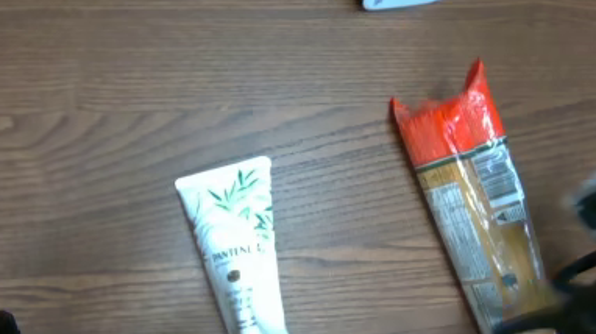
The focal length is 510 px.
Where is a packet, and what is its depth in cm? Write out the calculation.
Pixel: (453, 131)
Endpoints: (454, 271), (535, 242)
Apparent size = sqrt((535 - 454)^2 + (271 - 242)^2) = 86 px
Physical size: about 6.9 cm
Depth = focal length * physical size / apparent size = 510 * 6.9 / 86 = 40.9 cm
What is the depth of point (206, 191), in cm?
39.9
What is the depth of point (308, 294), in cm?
40.3
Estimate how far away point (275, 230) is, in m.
0.409
